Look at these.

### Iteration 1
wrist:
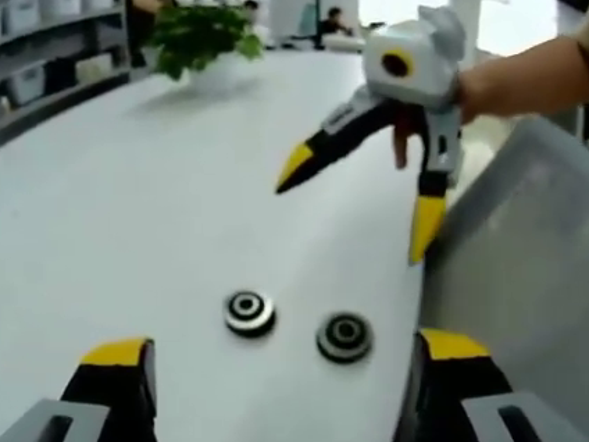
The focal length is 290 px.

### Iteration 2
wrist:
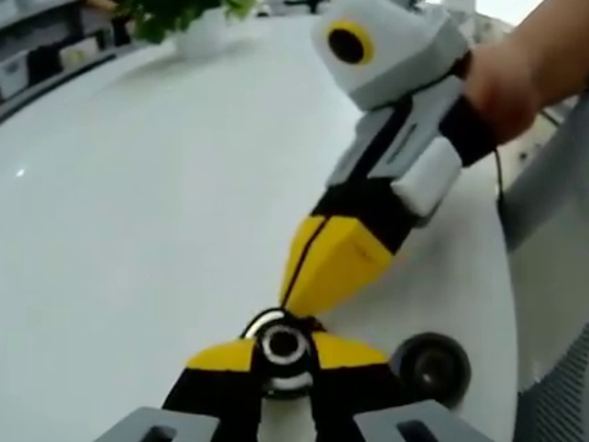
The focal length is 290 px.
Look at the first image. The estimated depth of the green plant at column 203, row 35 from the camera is 63 centimetres.
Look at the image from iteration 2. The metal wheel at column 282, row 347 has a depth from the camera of 12 centimetres.
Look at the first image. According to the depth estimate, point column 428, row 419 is 7 centimetres from the camera.
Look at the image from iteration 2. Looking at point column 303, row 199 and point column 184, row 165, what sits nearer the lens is point column 303, row 199.
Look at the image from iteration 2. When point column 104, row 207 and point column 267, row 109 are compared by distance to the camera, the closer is point column 104, row 207.
